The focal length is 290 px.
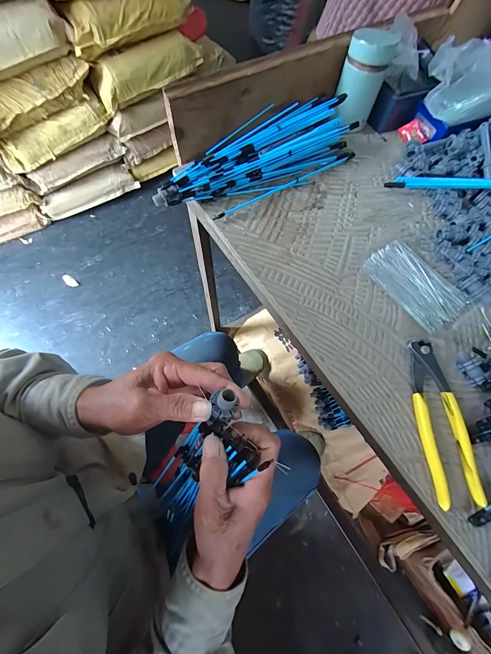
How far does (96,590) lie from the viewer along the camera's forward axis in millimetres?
220

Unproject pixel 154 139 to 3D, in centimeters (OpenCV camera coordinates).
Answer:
(-39.2, -81.0, 126.3)

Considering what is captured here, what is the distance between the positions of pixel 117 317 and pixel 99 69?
0.885 m

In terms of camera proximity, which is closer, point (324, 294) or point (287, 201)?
point (324, 294)

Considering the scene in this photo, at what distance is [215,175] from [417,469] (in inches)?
16.71

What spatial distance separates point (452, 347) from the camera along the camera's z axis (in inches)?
13.63

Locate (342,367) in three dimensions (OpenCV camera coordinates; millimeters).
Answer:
(110, 46, 332)

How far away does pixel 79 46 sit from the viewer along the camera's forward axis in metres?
0.928

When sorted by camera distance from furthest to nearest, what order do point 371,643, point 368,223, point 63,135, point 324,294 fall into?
point 63,135
point 371,643
point 368,223
point 324,294

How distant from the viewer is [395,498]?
78.8 cm

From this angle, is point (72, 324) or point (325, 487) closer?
point (325, 487)

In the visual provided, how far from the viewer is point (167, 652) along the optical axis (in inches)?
9.20

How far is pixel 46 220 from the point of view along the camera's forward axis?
49.36 inches

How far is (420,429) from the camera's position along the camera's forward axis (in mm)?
305

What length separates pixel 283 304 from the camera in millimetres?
361

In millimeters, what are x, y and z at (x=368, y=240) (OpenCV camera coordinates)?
(172, -121, 406)

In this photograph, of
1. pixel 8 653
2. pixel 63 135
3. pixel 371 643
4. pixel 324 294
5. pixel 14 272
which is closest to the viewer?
pixel 8 653

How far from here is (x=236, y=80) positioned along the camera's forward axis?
390 mm

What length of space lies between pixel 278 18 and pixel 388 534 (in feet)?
8.130

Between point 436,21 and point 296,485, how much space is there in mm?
797

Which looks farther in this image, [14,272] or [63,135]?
[14,272]

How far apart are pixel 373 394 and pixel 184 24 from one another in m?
1.474

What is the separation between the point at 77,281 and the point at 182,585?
1228 mm
